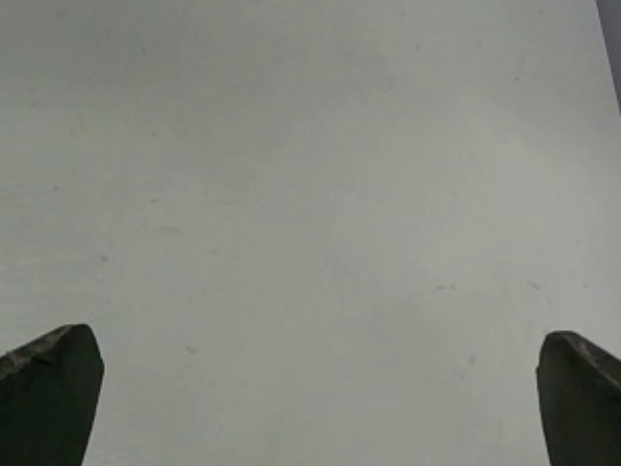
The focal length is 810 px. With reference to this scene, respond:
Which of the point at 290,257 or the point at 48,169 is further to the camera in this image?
the point at 290,257

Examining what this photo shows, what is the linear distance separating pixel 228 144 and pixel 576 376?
0.294 m

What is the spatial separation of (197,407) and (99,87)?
0.476ft

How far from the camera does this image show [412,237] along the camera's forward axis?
489 millimetres

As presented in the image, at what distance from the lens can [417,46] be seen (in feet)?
1.739

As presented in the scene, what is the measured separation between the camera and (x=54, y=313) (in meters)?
0.317

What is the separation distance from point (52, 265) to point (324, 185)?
6.62 inches

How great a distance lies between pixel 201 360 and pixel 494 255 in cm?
26.3

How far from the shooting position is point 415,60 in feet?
1.723

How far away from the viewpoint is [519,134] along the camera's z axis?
1.995ft

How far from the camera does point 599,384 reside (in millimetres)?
112

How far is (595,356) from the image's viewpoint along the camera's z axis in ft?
0.398

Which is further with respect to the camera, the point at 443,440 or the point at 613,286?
the point at 613,286

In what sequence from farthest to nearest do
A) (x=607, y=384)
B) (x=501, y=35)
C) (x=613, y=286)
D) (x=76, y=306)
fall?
(x=613, y=286) > (x=501, y=35) > (x=76, y=306) > (x=607, y=384)

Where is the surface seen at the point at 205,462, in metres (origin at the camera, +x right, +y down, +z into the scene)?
(-0.046, 0.101, 0.353)

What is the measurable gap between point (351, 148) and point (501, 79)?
0.197 metres

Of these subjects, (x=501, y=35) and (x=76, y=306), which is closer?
(x=76, y=306)

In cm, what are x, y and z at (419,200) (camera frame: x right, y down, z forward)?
(6.8, -2.0, 50.2)

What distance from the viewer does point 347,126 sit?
46.4 centimetres

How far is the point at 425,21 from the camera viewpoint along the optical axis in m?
0.542

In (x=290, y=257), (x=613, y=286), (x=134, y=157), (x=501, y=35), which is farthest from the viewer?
(x=613, y=286)

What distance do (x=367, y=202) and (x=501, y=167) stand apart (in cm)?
15.9

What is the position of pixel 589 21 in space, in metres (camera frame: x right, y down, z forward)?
(0.260, -0.197, 0.743)
